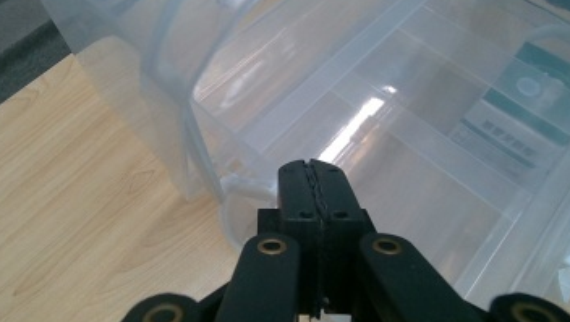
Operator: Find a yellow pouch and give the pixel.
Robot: not in frame
Operator: Point to the box.
Robot: (297, 110)
Operator: distance from camera to the spot at (104, 283)? Say it as you would aloud.
Robot: twenty-nine centimetres
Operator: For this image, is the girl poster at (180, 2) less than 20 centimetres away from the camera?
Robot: not in view
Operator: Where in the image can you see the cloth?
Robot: no cloth visible
